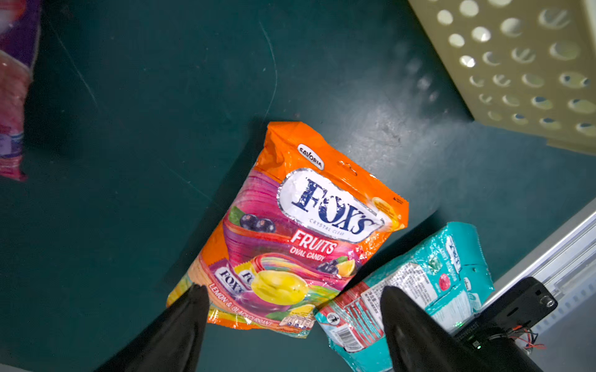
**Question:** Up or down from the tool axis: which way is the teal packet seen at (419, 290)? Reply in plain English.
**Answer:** For pointing at the teal packet seen at (419, 290), the required vertical shift in the gripper frame is down.

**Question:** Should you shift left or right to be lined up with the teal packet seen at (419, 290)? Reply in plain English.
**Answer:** In the photo, the teal packet seen at (419, 290) is found to the right of the gripper.

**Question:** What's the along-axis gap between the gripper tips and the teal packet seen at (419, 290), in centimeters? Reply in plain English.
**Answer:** The approach depth from the fingertips to the teal packet seen at (419, 290) is about 7 centimetres.

